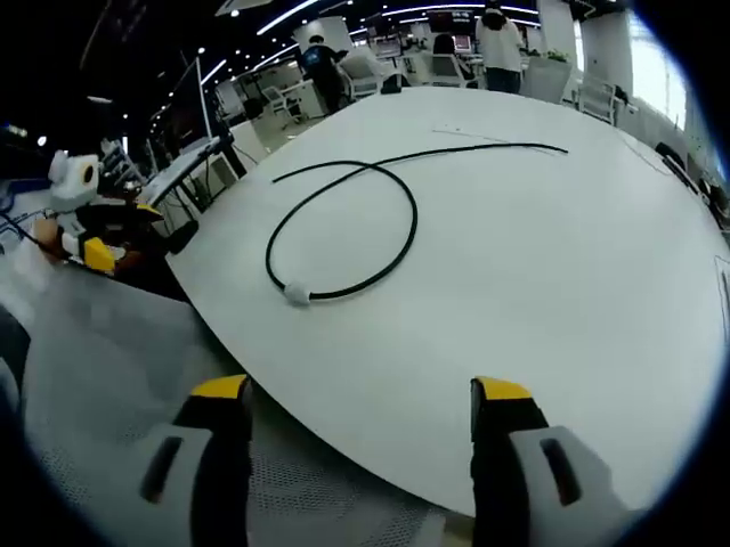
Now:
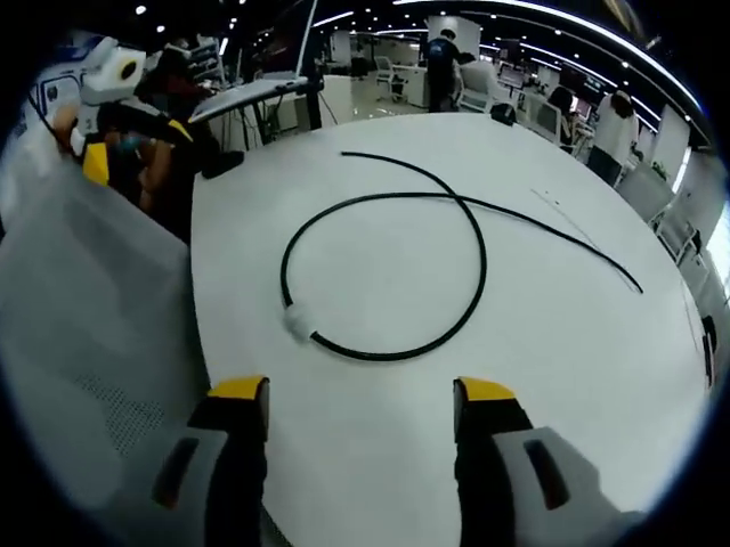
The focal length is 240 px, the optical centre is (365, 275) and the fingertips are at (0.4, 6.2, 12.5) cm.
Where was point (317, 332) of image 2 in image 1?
[312, 292]
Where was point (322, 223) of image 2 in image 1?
[283, 232]
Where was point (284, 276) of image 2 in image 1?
[272, 275]
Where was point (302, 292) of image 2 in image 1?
[289, 275]
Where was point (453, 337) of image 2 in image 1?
[408, 254]
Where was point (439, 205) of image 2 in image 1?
[360, 178]
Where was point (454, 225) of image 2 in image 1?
[377, 184]
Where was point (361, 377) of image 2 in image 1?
[352, 307]
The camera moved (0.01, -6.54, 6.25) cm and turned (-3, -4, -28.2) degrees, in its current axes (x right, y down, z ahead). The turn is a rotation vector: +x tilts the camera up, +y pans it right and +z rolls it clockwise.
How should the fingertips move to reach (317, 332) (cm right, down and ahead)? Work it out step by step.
Same point in image 1: (312, 292)
Lens distortion: small
With the camera's turn undone = (312, 292) rotated by (3, 4, 28.2) degrees = (330, 257)
Shift in y = 257 − 332 = -75 px
Pixels from centre = 257 − 275 = -18 px
Depth = (focal length × move down − pixels from centre × move ahead) ÷ shift = (240 × (-6.54) − (-18) × 6.25) ÷ (-75) = (-1569.6 − (-112.5)) ÷ (-75) = -1457.1 ÷ (-75) = 19.4 cm
Right of the camera ≈ -4.0 cm
Down from the camera ≈ 4.8 cm
Offset = (right, down, depth) − fingertips = (-4.0, 4.8, 19.4) − (0.4, 6.2, 12.5) = (-4.4, -1.4, 6.9) cm
Between the fingers? no
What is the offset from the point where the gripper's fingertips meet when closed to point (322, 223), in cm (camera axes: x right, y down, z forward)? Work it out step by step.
Same point in image 1: (283, 232)
Lens distortion: too large to triangulate
Estimated depth ≈ 29.3 cm
Right of the camera ≈ -5.4 cm
Down from the camera ≈ -6.4 cm
Offset = (right, down, depth) − fingertips = (-5.4, -6.4, 29.3) − (0.4, 6.2, 12.5) = (-5.8, -12.6, 16.8) cm
Between the fingers? no
